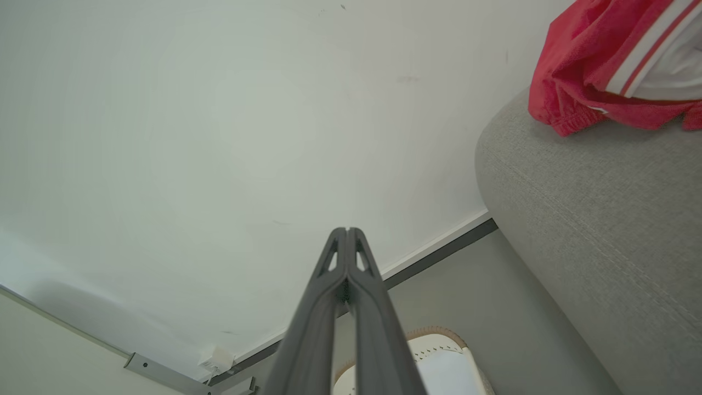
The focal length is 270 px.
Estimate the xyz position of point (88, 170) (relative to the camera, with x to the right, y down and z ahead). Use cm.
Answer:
(-59.3, -11.3, 58.4)

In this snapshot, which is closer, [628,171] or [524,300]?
[628,171]

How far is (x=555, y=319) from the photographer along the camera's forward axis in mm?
460

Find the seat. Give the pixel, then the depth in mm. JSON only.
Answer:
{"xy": [593, 208], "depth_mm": 215}

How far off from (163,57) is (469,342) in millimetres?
797

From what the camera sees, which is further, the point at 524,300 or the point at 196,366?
the point at 196,366

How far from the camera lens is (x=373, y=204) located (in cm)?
63.5

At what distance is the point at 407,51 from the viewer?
46.3 centimetres

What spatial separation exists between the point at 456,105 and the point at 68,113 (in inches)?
30.83

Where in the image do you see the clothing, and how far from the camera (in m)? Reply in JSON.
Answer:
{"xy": [597, 60], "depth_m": 0.188}

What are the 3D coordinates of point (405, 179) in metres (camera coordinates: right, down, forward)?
(0.125, -0.091, 0.599)

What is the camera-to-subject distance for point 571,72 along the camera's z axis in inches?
8.17

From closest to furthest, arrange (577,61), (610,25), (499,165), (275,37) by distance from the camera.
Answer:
(610,25) → (577,61) → (499,165) → (275,37)

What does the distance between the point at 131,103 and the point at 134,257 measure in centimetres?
42.7

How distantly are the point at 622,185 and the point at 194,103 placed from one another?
0.64m

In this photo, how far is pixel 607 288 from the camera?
0.644 feet

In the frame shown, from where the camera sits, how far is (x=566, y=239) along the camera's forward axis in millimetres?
237

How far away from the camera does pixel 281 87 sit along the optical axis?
0.50 meters

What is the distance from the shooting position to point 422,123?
532 millimetres
